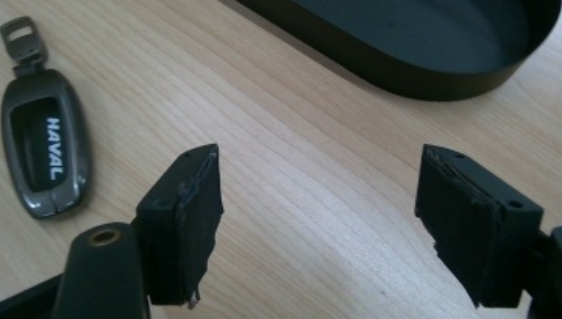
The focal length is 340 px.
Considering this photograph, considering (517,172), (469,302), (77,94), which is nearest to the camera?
(469,302)

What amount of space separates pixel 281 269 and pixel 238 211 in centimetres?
3.7

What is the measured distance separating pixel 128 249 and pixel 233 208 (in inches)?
4.70

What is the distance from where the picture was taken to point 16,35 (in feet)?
0.75

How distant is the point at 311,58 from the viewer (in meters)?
0.22

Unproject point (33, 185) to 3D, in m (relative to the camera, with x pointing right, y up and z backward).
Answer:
(-0.124, -0.013, -0.172)

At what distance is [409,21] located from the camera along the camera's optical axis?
9.15 inches

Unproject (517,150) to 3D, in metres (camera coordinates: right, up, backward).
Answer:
(0.140, 0.005, -0.196)

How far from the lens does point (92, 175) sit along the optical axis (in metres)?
0.19

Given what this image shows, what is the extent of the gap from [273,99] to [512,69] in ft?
0.47

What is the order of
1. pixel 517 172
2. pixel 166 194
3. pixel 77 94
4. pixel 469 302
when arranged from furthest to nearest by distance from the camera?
pixel 77 94
pixel 517 172
pixel 469 302
pixel 166 194

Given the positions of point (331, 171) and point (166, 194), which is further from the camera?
point (331, 171)

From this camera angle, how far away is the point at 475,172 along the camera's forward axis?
0.08 meters

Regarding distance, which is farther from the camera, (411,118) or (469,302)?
(411,118)

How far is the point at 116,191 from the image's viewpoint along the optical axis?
0.19 metres

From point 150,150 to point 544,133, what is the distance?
0.23 metres

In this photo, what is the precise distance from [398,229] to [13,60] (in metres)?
0.26

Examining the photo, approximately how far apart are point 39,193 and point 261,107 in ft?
0.41

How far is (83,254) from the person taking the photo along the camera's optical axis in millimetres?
63

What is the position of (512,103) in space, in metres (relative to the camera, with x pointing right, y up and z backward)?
(0.147, 0.035, -0.208)

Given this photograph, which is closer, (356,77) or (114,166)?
(114,166)

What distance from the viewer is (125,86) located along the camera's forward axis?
213 mm

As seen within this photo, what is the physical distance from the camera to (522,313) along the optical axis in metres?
0.16
